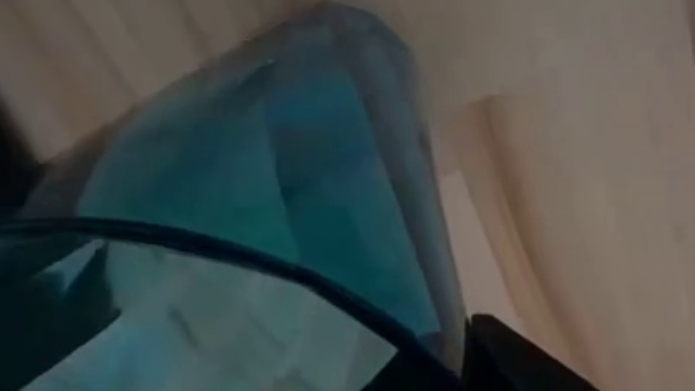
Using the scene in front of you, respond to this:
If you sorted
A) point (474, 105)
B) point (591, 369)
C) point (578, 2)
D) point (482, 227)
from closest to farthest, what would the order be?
point (578, 2)
point (474, 105)
point (482, 227)
point (591, 369)

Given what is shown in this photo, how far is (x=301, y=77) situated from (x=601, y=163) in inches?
5.20

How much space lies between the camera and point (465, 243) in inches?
9.29

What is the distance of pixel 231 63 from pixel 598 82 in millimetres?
130

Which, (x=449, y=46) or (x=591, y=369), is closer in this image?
(x=449, y=46)

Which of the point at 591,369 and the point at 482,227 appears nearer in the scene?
the point at 482,227

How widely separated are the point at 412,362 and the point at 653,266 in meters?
0.196

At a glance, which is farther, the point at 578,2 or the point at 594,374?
the point at 594,374

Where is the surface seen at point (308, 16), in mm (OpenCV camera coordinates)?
(-12, -60, 202)

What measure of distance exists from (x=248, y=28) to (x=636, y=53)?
135mm

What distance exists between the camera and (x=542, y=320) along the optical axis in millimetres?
250

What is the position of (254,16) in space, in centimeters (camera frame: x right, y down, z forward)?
(-3.1, -6.1, 20.5)

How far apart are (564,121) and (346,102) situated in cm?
10.7

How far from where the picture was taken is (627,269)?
0.232m

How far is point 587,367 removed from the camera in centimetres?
26.0

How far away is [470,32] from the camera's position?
0.646 feet

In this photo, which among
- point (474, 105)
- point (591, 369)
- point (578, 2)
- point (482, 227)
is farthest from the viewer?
point (591, 369)

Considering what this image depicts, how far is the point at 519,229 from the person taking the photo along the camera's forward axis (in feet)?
0.753

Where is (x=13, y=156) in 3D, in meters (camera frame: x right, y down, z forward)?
(-0.128, -0.014, 0.238)

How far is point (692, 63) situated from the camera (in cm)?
19.0

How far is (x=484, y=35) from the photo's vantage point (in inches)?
7.74

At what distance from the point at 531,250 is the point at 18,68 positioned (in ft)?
0.684

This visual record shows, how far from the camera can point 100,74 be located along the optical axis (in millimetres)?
221
